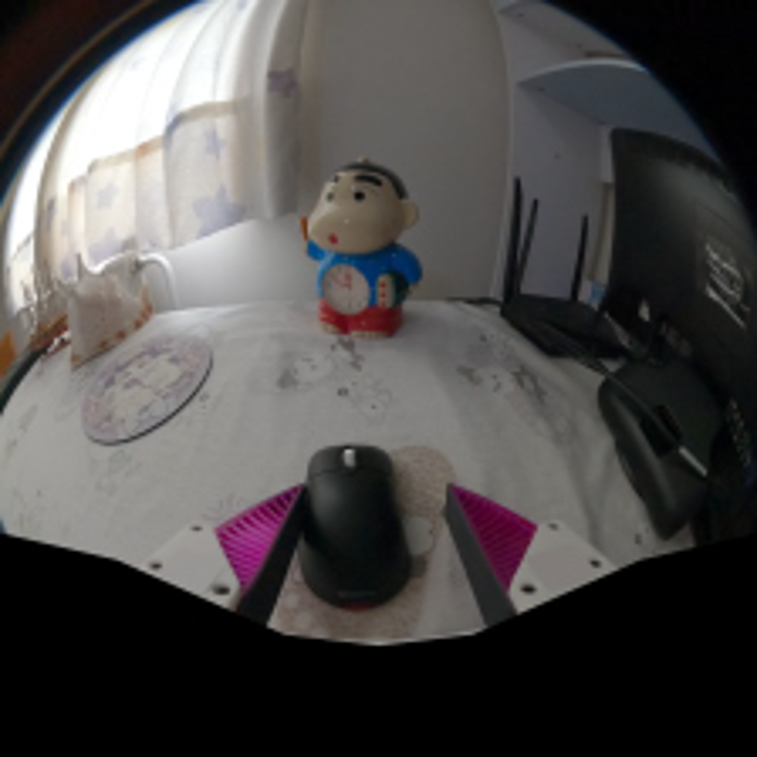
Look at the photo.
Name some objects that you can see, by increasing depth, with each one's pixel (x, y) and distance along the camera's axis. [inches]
1. beige mouse pad: [437, 599]; 5.6 in
2. cartoon boy figurine clock: [353, 231]; 11.0 in

